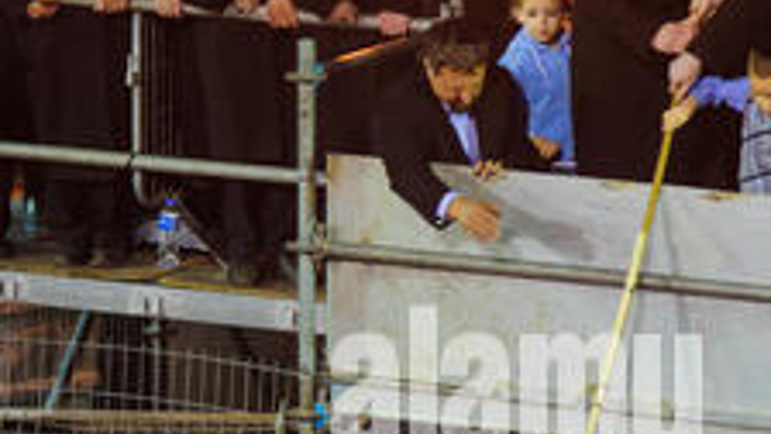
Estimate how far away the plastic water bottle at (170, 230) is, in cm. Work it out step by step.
Edges: (169, 200), (167, 269)
Real size ≈ 29.6 cm
Size in pixels = √((169 - 167)² + (269 - 200)²) = 69 px
Focal length ≈ 3630 px
Distance from the camera = focal length · real size / size in pixels = 3630 · 29.6 / 69 = 1557.2 cm
